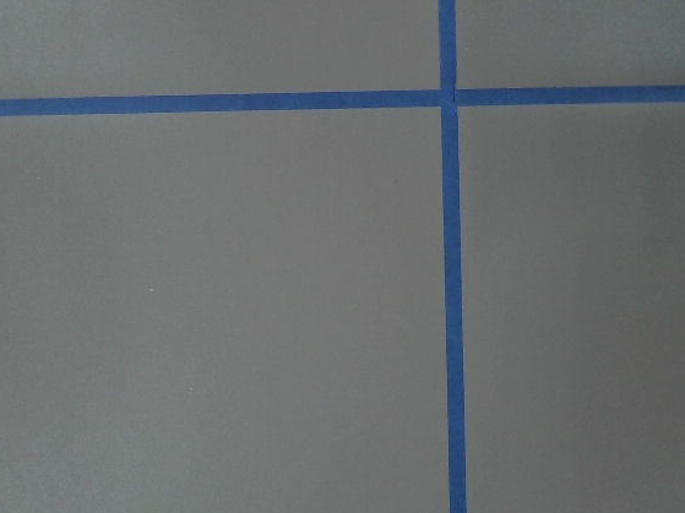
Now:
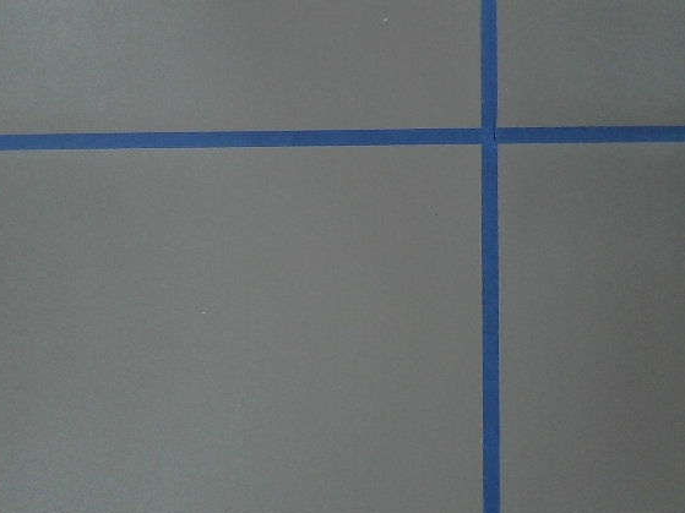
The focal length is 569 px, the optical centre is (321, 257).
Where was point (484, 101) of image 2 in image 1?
[443, 61]
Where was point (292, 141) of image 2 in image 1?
[242, 105]
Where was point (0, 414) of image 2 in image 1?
out of view
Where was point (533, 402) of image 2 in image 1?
[498, 373]
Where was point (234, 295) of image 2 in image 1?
[184, 271]
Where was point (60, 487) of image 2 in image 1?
[1, 481]
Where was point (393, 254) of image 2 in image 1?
[352, 223]
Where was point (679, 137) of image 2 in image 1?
[641, 98]
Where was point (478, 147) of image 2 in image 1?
[438, 110]
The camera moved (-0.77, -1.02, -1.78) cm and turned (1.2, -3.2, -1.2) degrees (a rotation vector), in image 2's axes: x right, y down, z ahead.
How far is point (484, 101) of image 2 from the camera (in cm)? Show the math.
Same point in image 1: (443, 61)
Lens distortion: small
Without the rotation = (443, 61) rotated by (-1.2, 3.2, 1.2) degrees = (480, 75)
Parallax in y = 75 - 101 = -26 px
Pixels from centre = 75 - 257 = -182 px
Depth = (focal length × move down - pixels from centre × move ahead) / parallax = (569 × (-1.02) - (-182) × (-1.78)) / (-26) = (-580.38 - 323.96) / (-26) = -904.34 / (-26) = 34.8 cm
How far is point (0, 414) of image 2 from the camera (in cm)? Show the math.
Same point in image 1: out of view, so can't triangulate
Depth by eye ≈ 36.6 cm
